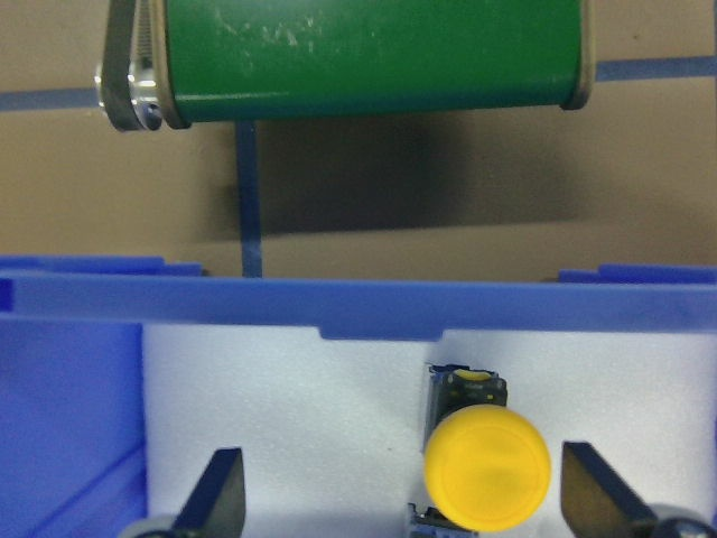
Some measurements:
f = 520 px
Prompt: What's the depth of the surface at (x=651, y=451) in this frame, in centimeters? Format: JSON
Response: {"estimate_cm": 24.8}

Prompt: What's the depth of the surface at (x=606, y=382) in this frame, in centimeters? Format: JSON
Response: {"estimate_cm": 24.9}

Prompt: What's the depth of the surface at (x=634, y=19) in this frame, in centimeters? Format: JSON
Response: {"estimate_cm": 25.1}

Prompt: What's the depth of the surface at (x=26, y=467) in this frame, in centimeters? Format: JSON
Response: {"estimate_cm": 16.6}

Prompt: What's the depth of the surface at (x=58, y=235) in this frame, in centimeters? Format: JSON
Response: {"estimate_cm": 26.3}

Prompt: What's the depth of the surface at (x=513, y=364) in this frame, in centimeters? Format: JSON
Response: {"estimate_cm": 25.1}

